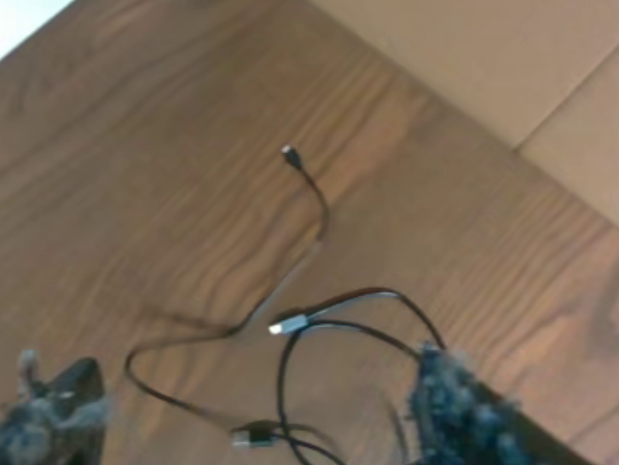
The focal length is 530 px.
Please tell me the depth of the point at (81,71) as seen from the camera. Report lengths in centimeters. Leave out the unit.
48.9
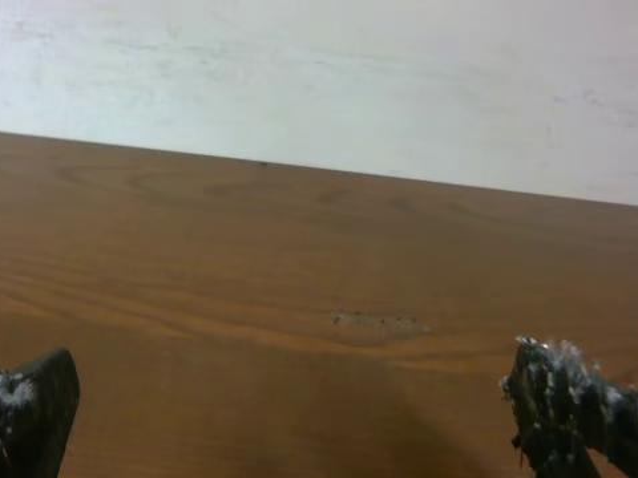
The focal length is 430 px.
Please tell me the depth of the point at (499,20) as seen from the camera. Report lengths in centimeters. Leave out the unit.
50.9
